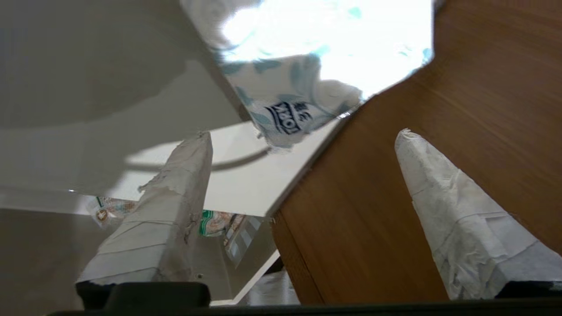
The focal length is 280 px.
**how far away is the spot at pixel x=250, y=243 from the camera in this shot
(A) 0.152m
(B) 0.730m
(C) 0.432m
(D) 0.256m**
(C)

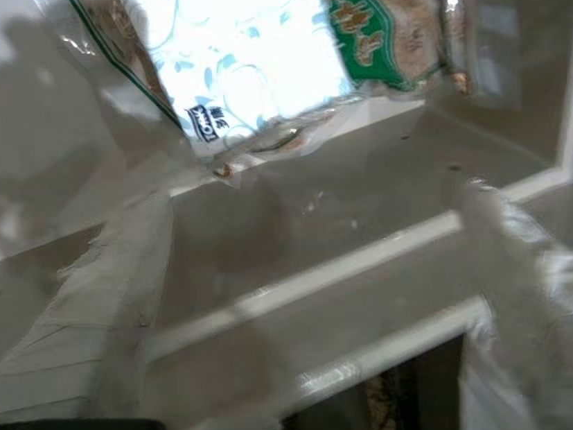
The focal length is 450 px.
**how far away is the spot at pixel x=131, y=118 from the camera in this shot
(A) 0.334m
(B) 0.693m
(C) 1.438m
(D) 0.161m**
(A)

